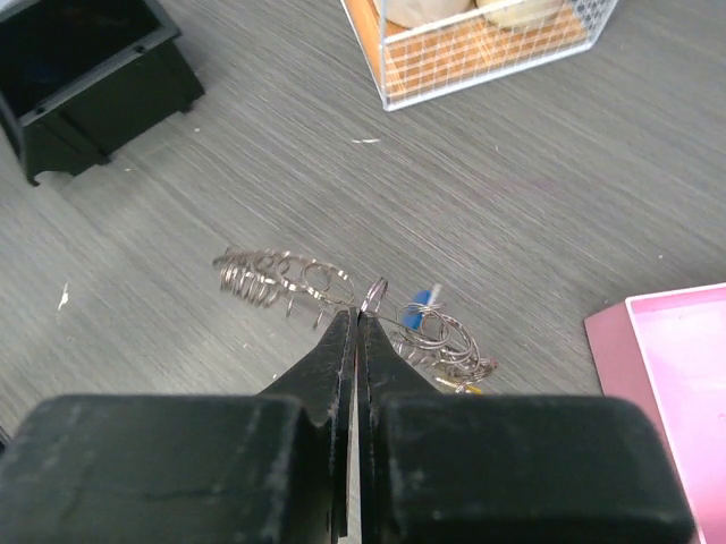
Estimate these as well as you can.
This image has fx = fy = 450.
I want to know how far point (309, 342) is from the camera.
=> 344 mm
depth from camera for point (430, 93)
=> 394 mm
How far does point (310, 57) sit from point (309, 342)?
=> 271 mm
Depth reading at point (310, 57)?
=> 421 mm
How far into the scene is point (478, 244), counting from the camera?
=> 354 mm
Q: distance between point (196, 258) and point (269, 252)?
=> 66 mm
